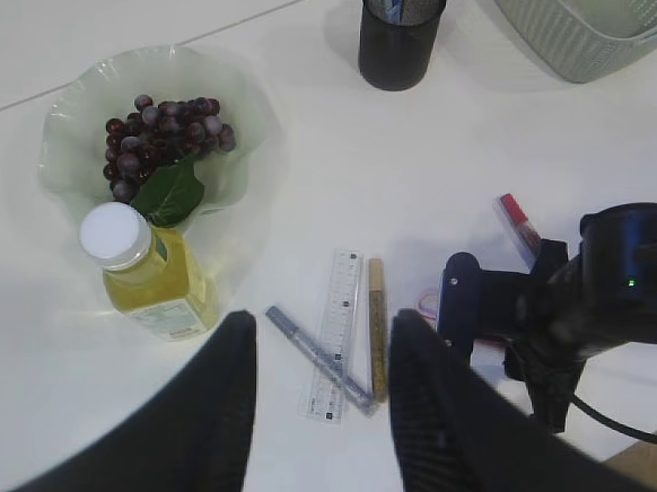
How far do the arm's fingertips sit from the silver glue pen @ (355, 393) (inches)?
Something like 15 inches.
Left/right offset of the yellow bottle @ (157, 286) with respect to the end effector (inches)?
It comes to 5 inches left.
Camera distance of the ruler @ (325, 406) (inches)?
It's roughly 19 inches from the lens.
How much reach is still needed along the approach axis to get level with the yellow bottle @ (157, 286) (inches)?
Around 10 inches to go.
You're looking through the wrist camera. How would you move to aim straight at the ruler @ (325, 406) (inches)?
0 inches right and 11 inches down, then it's aligned.
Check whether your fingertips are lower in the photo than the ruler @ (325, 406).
No.
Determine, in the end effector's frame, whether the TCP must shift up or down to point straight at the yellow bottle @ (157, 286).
In the end effector's frame, pointing straight at the yellow bottle @ (157, 286) requires the gripper to move down.
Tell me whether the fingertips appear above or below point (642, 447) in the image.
The fingertips appear above point (642, 447) in the image.
